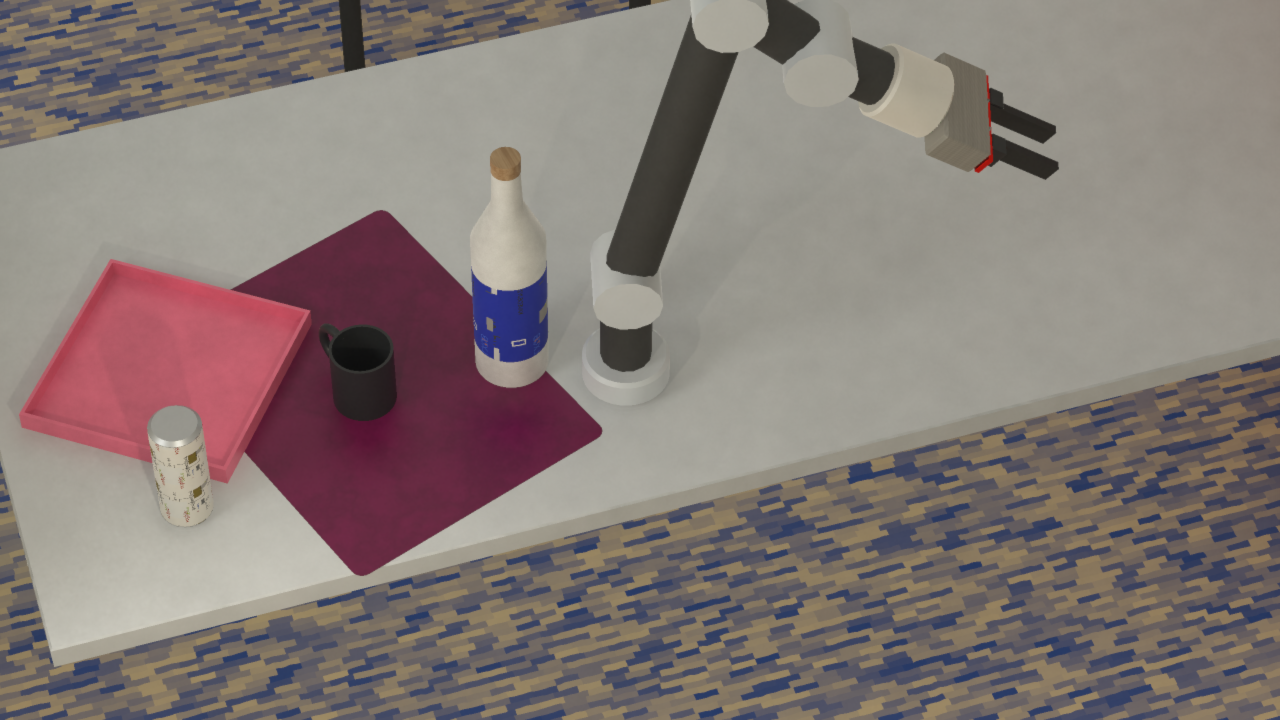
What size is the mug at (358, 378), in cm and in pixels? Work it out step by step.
Actual size ≈ 9.7 cm
Edge pixels: (355, 325), (362, 420)
Size in pixels = sqrt((362 - 355)^2 + (420 - 325)^2) = 95 px
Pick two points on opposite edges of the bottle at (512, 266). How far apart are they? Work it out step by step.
Actual size ≈ 7.5 cm
Edge pixels: (471, 269), (546, 265)
Size in pixels = sqrt((546 - 471)^2 + (269 - 265)^2) = 75 px
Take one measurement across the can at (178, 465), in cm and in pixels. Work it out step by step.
Actual size ≈ 5.1 cm
Edge pixels: (154, 470), (207, 461)
Size in pixels = sqrt((207 - 154)^2 + (470 - 461)^2) = 54 px
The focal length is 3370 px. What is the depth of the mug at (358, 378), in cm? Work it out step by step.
Depth = focal length * actual size / size in pixels = 3370 * 9.7 / 95 = 344.1 cm
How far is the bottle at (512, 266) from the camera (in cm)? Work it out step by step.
Depth = focal length * actual size / size in pixels = 3370 * 7.5 / 75 = 337.0 cm
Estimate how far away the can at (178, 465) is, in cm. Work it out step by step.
Depth = focal length * actual size / size in pixels = 3370 * 5.1 / 54 = 318.3 cm
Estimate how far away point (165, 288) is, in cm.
355.1
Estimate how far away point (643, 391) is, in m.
3.438
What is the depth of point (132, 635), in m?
3.273
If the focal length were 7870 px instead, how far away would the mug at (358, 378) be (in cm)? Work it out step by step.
Depth = focal length * actual size / size in pixels = 7870 * 9.7 / 95 = 803.6 cm
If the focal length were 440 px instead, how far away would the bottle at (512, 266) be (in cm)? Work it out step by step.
Depth = focal length * actual size / size in pixels = 440 * 7.5 / 75 = 44.0 cm
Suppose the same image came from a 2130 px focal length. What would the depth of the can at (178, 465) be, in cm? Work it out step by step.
Depth = focal length * actual size / size in pixels = 2130 * 5.1 / 54 = 201.2 cm
